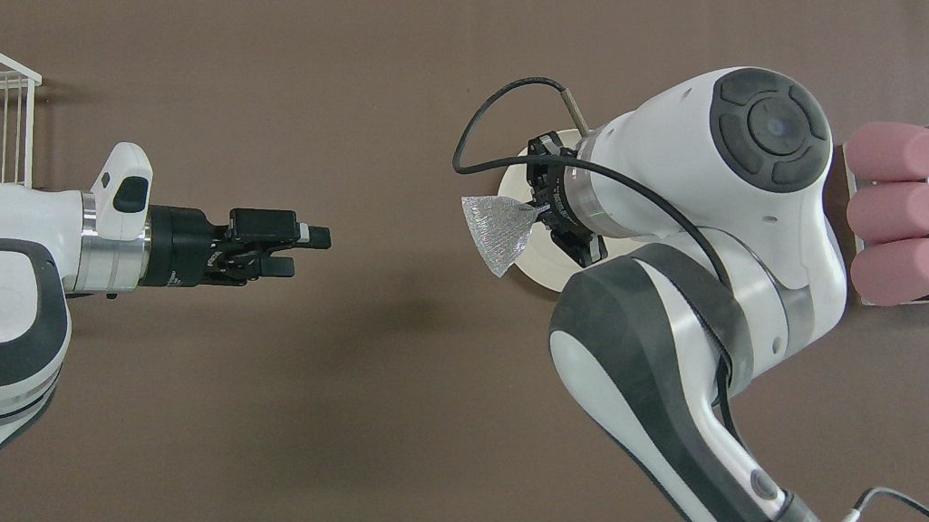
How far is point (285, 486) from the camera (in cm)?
81.6
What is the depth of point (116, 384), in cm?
83.0
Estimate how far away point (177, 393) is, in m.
0.82
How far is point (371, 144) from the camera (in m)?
0.88
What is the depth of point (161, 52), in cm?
88.2
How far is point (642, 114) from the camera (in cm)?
37.6
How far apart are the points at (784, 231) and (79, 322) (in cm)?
86.7
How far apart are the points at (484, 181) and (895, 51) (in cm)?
61.5
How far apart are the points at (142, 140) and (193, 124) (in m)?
0.07
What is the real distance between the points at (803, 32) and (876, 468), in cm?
60.2
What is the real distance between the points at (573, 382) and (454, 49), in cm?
63.2
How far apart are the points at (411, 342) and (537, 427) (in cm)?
20.3
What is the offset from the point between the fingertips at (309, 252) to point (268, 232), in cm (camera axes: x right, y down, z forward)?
-1.3, -2.3, -9.9
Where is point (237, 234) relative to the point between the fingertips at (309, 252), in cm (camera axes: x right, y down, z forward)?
-3.7, -2.1, -11.0
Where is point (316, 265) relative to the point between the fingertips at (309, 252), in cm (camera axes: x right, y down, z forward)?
-3.6, 2.7, 18.8
